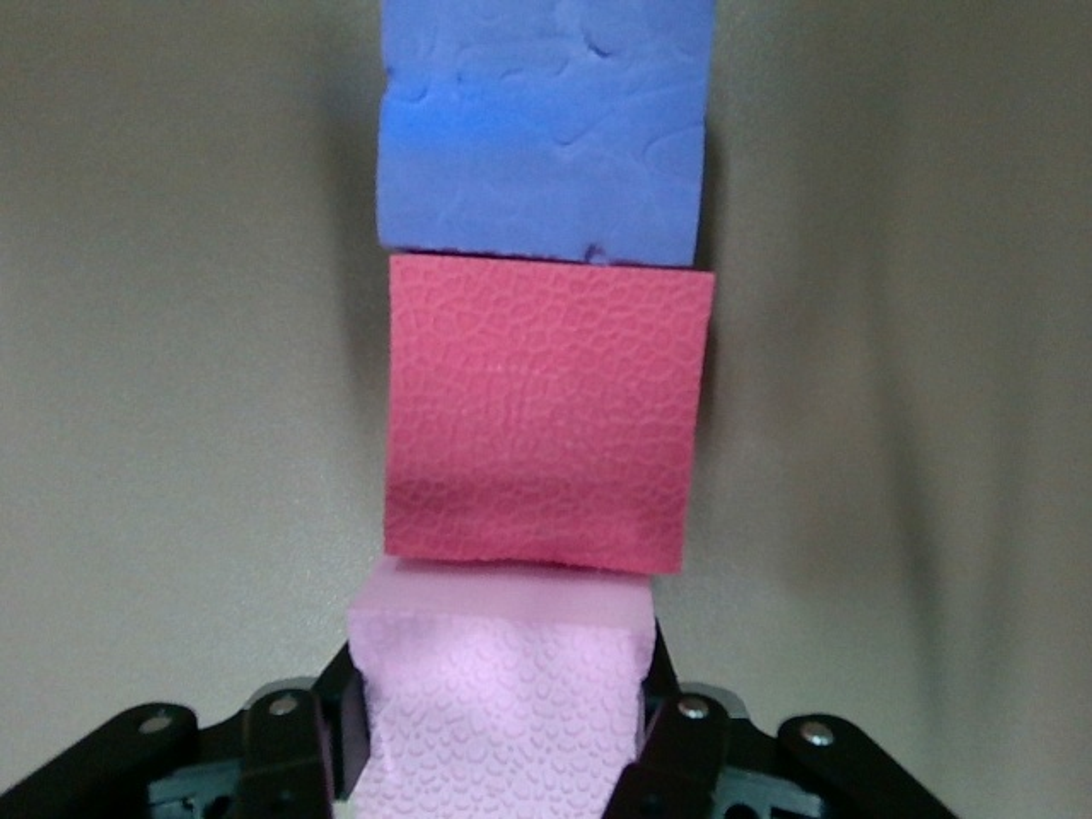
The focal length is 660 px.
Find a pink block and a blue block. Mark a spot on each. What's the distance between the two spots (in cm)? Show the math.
Pink block: at (543, 376), depth ≈ 12.7 cm
Blue block: at (543, 120), depth ≈ 11.7 cm
Gap across the image ≈ 4.5 cm
Depth gap = 12.7 - 11.7 = 1.0 cm
Straight-line distance = √(gap across the image² + depth gap²) = √(4.5² + 1.0²) = 4.6 cm
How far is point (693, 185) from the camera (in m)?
0.120
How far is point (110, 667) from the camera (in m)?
0.193
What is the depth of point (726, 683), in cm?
20.2
